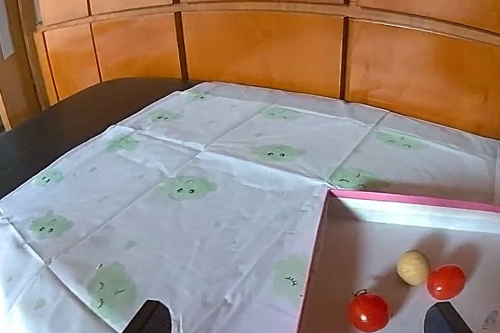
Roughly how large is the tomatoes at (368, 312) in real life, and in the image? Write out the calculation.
Real span ~ 2.7 cm
Edge pixels: (362, 332), (375, 293)
Span in the image = sqrt((375 - 362)**2 + (332 - 293)**2) = 41 px
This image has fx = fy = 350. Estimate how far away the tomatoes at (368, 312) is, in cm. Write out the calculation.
Distance = focal length * real span / span in the image = 350 * 2.7 / 41 = 23.0 cm
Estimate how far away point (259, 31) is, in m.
0.588
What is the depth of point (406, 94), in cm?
53.0
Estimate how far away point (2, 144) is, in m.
0.511
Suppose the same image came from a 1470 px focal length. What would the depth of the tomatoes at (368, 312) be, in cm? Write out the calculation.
Distance = focal length * real span / span in the image = 1470 * 2.7 / 41 = 96.8 cm
